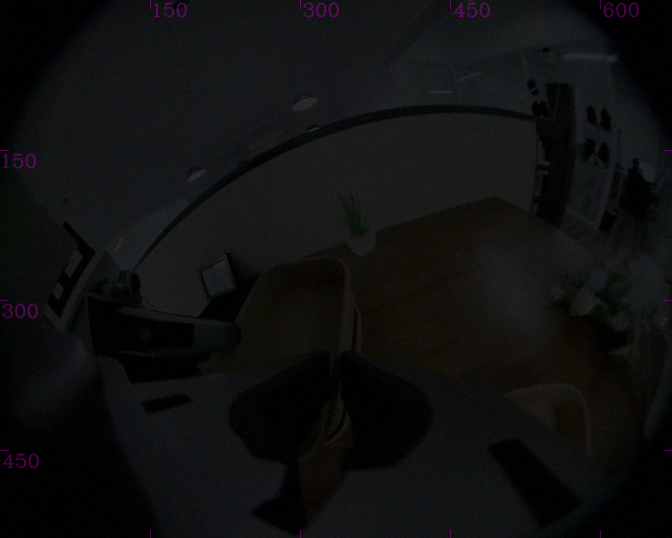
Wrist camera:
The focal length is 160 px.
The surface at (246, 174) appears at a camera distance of 293 mm.
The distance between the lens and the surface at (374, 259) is 316 mm.
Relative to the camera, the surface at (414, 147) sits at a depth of 280 mm.
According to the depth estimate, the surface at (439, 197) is 347 mm from the camera.
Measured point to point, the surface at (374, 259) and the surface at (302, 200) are 209 mm apart.
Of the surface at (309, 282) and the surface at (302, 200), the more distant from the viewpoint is the surface at (302, 200).
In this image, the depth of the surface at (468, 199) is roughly 349 mm.
